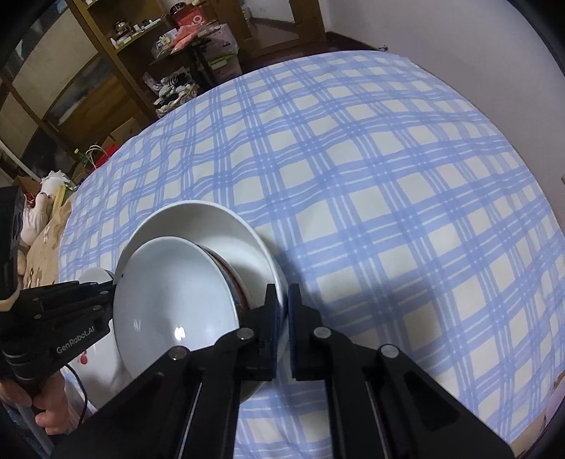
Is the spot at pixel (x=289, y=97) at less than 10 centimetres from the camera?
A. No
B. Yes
A

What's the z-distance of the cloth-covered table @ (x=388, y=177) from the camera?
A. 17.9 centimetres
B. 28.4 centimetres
A

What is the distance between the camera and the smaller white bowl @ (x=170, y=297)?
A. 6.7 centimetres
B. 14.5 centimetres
B

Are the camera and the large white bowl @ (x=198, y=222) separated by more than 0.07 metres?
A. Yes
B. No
A

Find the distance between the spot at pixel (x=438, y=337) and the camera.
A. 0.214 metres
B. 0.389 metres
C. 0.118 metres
C

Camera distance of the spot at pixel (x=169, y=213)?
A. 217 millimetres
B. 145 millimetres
B

